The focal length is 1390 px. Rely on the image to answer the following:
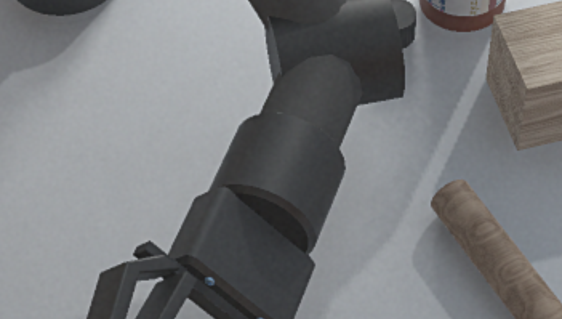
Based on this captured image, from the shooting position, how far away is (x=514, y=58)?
0.797 meters

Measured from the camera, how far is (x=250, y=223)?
2.221ft

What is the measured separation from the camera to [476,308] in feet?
2.518

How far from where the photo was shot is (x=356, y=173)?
0.825 metres

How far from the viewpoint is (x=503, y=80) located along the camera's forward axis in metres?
0.827

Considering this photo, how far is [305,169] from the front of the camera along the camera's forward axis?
688mm

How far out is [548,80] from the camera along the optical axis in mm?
787

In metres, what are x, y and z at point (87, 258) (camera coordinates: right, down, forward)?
(-0.111, 0.057, 0.796)

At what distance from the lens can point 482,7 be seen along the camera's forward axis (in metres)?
0.870

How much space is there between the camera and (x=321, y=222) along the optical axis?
694 mm
